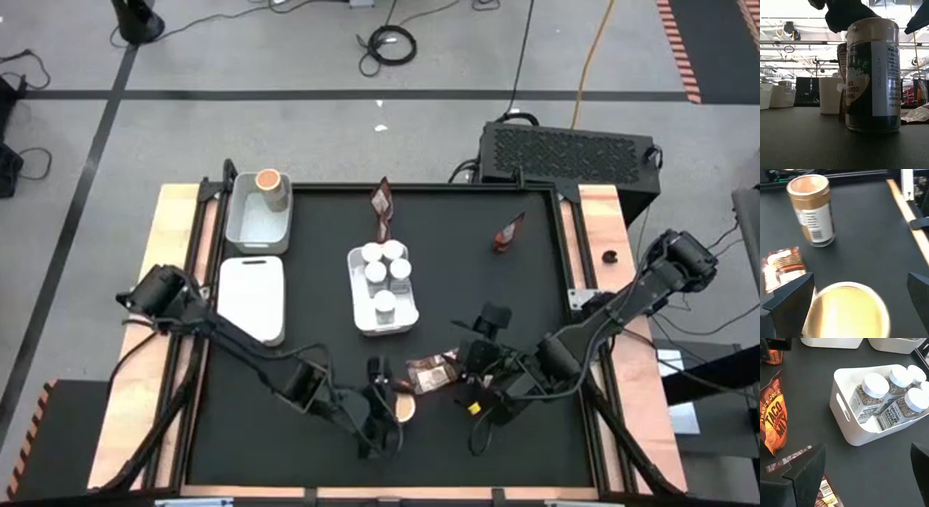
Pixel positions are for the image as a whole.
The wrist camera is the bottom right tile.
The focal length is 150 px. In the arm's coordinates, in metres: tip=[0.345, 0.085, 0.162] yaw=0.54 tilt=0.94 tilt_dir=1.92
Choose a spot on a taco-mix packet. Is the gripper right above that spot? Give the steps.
Taco-mix packet: at (770, 422)
Going straight down, the gripper lands at: (830, 486)
Offset right in the image ~ -0.093 m
Offset up in the image ~ 0.059 m
Image right, in the arm's axes = (cos(yaw), sin(yaw)) = (cos(0.54), sin(0.54)) = (0.858, 0.514)
Image up, in the arm's axes = (-sin(yaw), cos(yaw)) = (-0.514, 0.858)
Move = offset right * image right + offset up * image up = -0.093 * (0.858, 0.514) + 0.059 * (-0.514, 0.858) = (-0.110, 0.003) m
Goal = tip + move = (0.345, 0.085) + (-0.110, 0.003) = (0.235, 0.088) m
Length of the move = sqrt((-0.110)**2 + 0.003**2) = 0.110 m
Lined up (within 0.02 m)? 0.110 >= 0.02, so no
